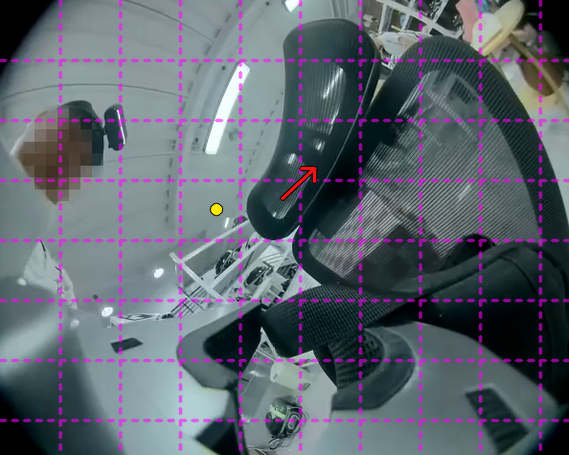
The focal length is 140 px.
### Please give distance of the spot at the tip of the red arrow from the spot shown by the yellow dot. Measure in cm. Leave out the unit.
354

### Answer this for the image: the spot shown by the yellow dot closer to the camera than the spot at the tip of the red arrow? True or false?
False.

